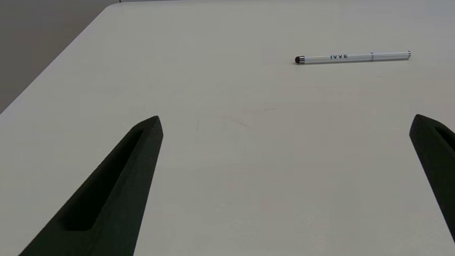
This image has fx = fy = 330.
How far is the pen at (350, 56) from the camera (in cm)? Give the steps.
True size: about 14.3 cm
Edges: (294, 59), (410, 54)
Apparent size = sqrt((410 - 294)^2 + (59 - 54)^2) = 116 px
Distance from the camera = focal length * true size / apparent size = 330 * 14.3 / 116 = 40.7 cm
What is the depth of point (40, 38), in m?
0.628
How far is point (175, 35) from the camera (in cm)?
48.0
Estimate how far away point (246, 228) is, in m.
0.229
